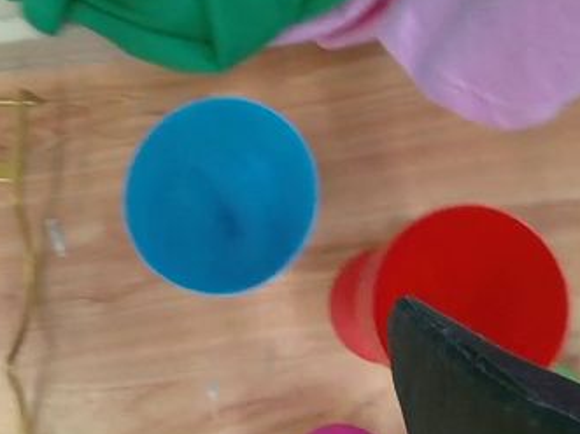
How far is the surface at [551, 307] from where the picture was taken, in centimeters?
29.7 cm

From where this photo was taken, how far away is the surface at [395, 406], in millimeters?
445 mm

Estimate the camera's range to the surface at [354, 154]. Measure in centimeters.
46.5 cm

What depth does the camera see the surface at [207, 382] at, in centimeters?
43.5 cm

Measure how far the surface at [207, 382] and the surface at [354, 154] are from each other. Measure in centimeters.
17.9 cm

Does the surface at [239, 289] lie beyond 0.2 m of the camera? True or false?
true

